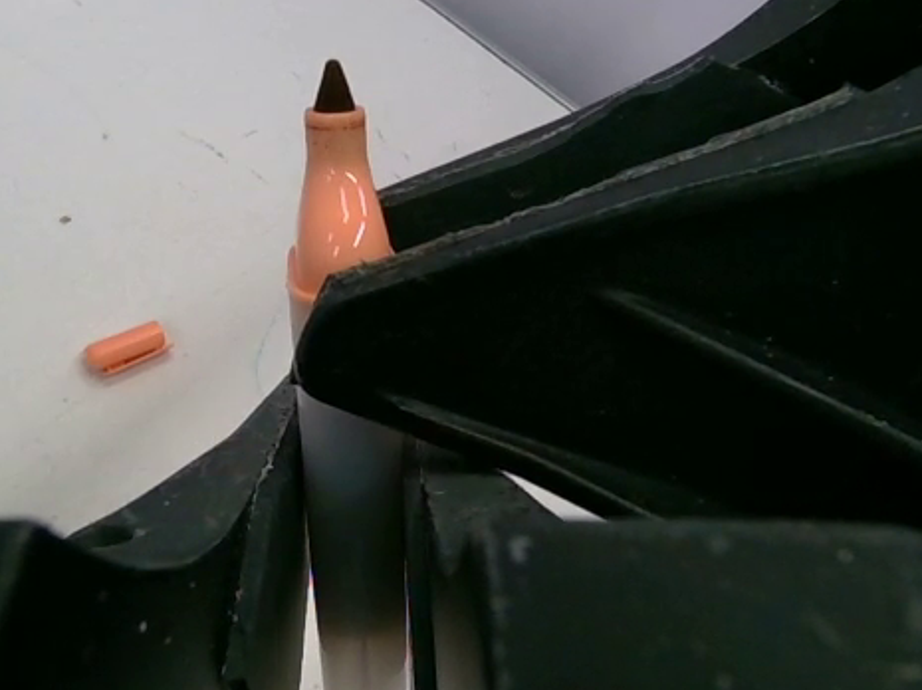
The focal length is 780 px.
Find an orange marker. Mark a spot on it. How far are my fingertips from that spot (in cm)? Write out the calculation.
Where the fingertips would meet: pixel (361, 396), depth ≈ 14.9 cm
Orange marker: pixel (137, 345), depth ≈ 41.4 cm
Ahead = object depth − fingertip depth = 41.4 − 14.9 = 26.5 cm
Right of the fingertips ≈ -12.9 cm
Down from the fingertips ≈ 0.3 cm
Straight-line distance = √(ahead² + right² + down²) = √(26.5² + (-12.9)² + 0.3²) = 29.5 cm
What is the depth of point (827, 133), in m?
0.083
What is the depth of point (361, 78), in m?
0.609
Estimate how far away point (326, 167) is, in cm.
10.1
